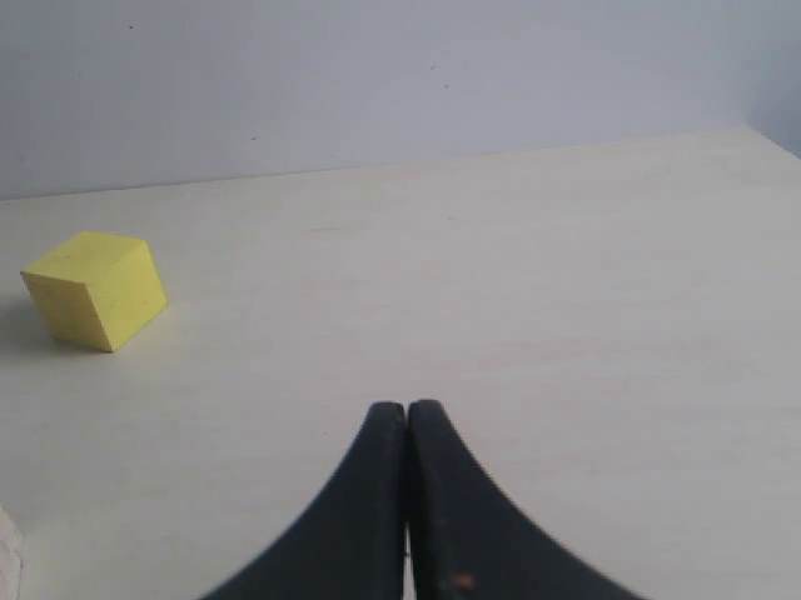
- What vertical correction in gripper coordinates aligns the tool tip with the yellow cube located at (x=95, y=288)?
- 8.0 cm down.
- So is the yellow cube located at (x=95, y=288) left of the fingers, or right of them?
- Left.
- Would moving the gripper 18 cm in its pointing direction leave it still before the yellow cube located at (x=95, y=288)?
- Yep.
